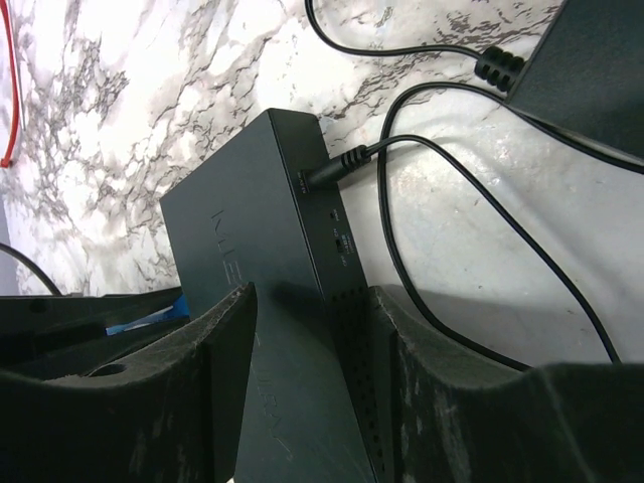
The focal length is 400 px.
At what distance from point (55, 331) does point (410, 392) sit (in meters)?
0.20

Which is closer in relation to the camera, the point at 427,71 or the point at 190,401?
the point at 190,401

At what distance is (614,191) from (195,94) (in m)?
0.20

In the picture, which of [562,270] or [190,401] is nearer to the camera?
[190,401]

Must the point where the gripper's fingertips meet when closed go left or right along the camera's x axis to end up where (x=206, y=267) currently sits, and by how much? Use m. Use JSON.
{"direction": "left", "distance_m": 0.049}

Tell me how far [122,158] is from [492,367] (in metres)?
0.30

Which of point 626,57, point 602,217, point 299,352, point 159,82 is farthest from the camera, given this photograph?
point 159,82

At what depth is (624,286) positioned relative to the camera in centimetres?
9.9

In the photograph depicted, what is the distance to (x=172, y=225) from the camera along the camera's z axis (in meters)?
0.20

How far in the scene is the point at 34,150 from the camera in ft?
1.54

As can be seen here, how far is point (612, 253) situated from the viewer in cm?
9.9

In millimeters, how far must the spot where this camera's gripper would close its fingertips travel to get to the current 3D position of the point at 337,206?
35

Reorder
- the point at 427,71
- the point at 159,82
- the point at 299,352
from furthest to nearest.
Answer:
the point at 159,82
the point at 299,352
the point at 427,71

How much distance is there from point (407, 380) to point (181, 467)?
0.151ft

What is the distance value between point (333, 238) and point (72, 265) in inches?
15.53

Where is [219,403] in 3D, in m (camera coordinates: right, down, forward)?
(-0.026, 0.040, 0.098)

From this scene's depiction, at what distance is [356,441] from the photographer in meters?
0.13

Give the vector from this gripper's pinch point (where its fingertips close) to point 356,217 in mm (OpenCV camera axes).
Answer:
(18, -30, 4)

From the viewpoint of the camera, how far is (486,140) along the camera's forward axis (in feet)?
0.38

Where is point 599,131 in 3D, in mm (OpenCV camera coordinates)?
(51, -21, 72)

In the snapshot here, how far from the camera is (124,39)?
0.27 m

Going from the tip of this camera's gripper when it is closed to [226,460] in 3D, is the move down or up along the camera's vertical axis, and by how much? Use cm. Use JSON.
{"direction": "down", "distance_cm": 3.9}

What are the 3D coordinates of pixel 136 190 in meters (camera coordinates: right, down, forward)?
(-0.138, -0.039, 0.288)

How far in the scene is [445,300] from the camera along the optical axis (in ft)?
0.44

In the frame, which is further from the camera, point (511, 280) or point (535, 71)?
point (511, 280)

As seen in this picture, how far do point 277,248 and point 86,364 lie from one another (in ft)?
0.44

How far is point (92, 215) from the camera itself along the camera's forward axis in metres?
0.36
